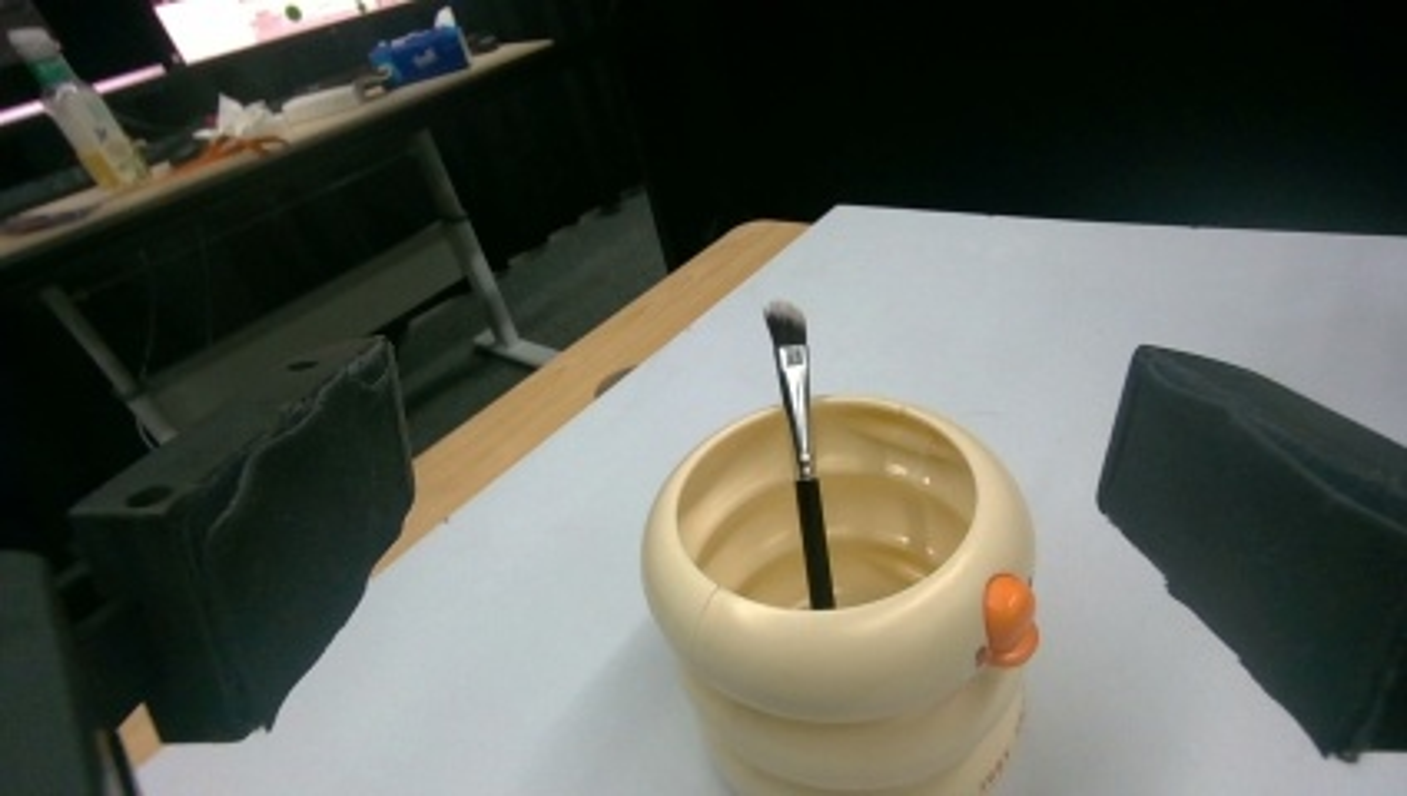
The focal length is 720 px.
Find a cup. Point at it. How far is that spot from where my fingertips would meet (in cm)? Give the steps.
Where the fingertips would meet: at (768, 439), depth: about 11.2 cm
Cup: at (841, 615), depth: about 15.9 cm
Ahead = object depth - fingertip depth = 15.9 - 11.2 = 4.7 cm
Right of the fingertips: about 2.1 cm
Down from the fingertips: about 4.2 cm
Total distance = sqrt(ahead^2 + right^2 + down^2) = sqrt(4.7^2 + 2.1^2 + 4.2^2) = 6.6 cm
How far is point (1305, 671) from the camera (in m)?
0.063
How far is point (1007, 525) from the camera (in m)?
0.170
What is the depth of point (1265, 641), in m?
0.067
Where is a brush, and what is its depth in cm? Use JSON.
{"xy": [801, 446], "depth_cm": 21.2}
